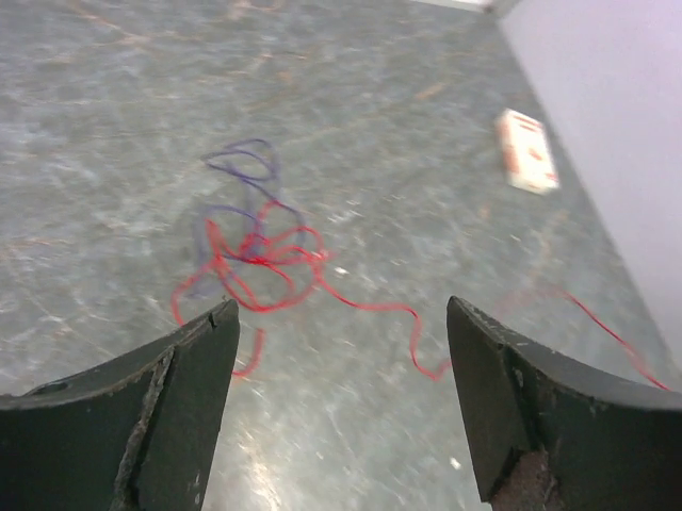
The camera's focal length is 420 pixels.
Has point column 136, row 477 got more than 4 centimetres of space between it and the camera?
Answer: yep
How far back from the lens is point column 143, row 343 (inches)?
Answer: 11.2 inches
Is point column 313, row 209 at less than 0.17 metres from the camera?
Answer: nope
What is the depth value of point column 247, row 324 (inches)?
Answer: 12.8 inches
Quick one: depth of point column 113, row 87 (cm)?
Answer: 33.7 centimetres
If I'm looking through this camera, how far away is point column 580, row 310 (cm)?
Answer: 54.8 centimetres
